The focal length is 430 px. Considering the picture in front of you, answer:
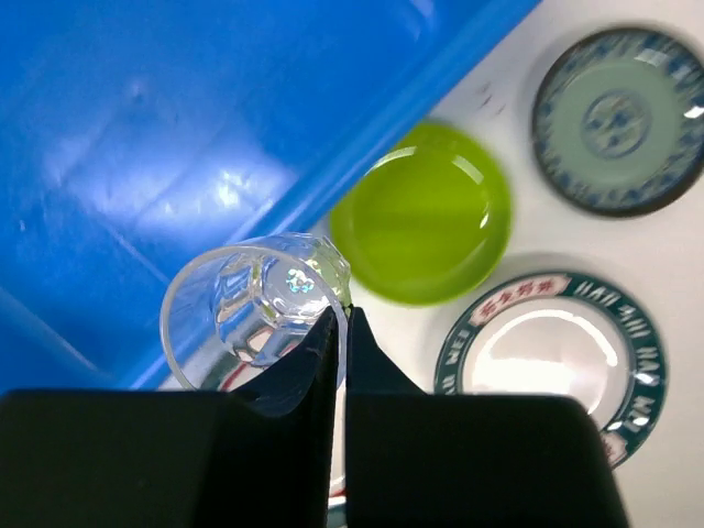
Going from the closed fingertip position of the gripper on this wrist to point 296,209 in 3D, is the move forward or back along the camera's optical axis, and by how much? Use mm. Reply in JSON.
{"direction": "forward", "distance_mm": 79}

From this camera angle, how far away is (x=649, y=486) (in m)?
0.405

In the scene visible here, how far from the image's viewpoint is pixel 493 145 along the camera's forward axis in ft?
1.182

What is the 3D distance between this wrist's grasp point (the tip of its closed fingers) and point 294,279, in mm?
59

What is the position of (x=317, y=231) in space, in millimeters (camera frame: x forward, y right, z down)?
(370, -38, -25)

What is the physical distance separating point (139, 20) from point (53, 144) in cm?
12.7

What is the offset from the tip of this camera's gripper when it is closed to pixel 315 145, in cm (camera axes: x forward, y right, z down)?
(20.2, -3.2, -11.3)

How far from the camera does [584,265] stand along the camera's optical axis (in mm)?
374

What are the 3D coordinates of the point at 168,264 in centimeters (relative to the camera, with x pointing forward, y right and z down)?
(37.4, -16.8, 0.3)

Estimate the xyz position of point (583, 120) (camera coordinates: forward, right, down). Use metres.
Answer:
(0.352, 0.183, -0.116)

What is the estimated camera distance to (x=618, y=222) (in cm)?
36.7

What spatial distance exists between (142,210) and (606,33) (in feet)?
1.329

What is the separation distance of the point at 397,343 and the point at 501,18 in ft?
0.866

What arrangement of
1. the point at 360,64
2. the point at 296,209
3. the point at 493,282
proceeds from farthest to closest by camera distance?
1. the point at 493,282
2. the point at 360,64
3. the point at 296,209

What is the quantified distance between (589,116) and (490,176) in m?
0.095

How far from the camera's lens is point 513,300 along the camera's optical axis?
0.373m

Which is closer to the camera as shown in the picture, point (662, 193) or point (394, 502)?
point (394, 502)

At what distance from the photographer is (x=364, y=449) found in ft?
0.103

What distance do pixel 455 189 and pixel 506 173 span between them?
0.149ft

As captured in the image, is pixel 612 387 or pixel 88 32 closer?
pixel 88 32

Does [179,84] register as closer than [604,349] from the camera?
Yes

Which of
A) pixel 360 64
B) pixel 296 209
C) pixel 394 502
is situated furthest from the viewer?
pixel 360 64

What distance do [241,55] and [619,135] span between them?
1.042 ft

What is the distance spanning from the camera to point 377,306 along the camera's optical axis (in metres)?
0.382

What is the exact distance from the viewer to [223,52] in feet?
1.140

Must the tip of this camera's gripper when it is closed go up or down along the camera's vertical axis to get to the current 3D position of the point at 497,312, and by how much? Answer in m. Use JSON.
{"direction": "down", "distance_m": 0.027}

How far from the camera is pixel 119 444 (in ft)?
0.103
